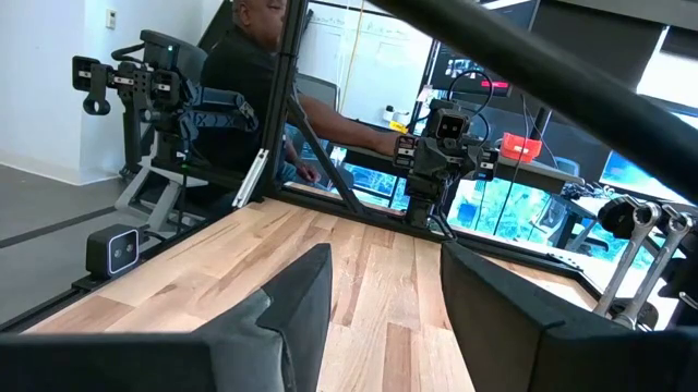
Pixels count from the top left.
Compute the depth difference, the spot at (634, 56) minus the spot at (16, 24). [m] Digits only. 0.75
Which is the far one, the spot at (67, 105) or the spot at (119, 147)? spot at (119, 147)
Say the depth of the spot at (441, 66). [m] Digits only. 1.42
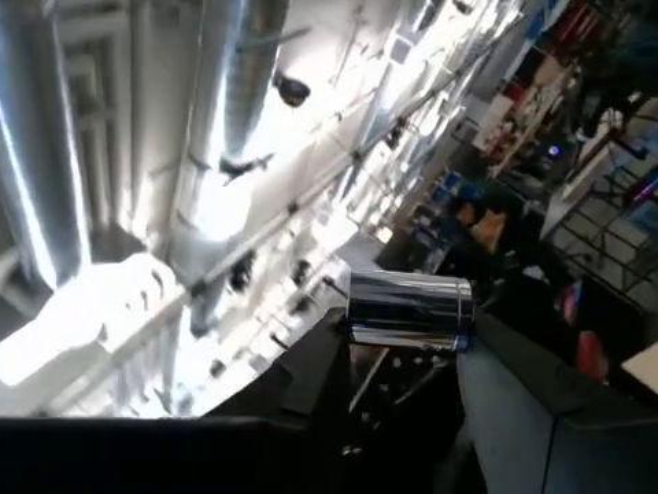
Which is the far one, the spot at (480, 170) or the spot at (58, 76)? spot at (480, 170)
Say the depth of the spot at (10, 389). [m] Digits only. 2.93
